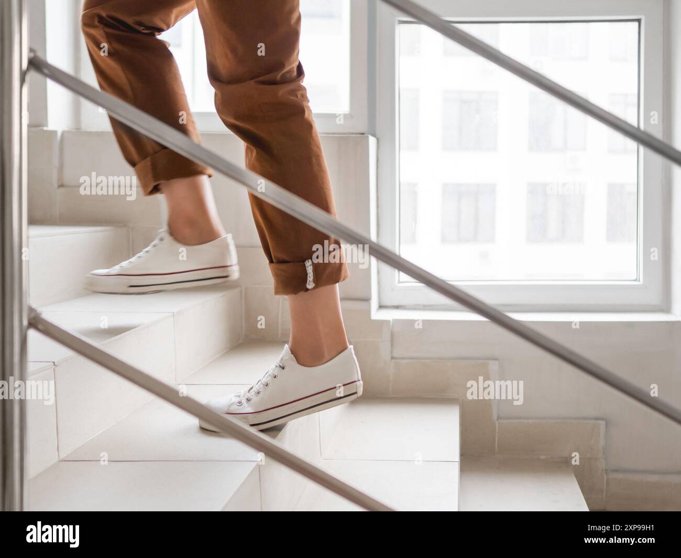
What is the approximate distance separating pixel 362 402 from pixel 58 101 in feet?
3.69

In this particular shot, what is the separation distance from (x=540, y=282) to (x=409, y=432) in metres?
0.64

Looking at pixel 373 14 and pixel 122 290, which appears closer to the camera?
pixel 122 290

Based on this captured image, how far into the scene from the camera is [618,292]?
1838 millimetres

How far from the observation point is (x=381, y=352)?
68.8 inches

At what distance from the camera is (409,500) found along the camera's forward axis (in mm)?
1154

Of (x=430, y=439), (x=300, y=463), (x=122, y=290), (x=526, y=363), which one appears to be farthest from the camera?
(x=526, y=363)

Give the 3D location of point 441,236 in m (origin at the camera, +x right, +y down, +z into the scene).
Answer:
(0.29, -0.12, 1.92)

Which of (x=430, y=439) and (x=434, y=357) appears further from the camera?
(x=434, y=357)

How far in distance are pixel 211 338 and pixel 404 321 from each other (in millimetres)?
509

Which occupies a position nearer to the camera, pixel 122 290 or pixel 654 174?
pixel 122 290

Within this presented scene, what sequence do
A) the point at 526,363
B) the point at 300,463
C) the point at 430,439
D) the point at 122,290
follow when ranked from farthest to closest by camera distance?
the point at 526,363
the point at 430,439
the point at 122,290
the point at 300,463

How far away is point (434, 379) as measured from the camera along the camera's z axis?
175cm

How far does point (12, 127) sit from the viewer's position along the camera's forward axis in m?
0.59

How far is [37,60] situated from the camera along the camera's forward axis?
61 cm

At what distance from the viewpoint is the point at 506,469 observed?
1.70m

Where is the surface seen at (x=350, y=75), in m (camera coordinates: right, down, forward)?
(0.03, -0.54, 1.80)

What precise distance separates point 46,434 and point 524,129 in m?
1.47

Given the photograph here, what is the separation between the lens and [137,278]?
1.13m

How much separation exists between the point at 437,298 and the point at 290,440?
2.87 feet

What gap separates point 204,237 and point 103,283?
7.2 inches

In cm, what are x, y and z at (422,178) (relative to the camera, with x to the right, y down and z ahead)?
(23, -28, 190)

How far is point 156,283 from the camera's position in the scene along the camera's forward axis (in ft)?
3.69
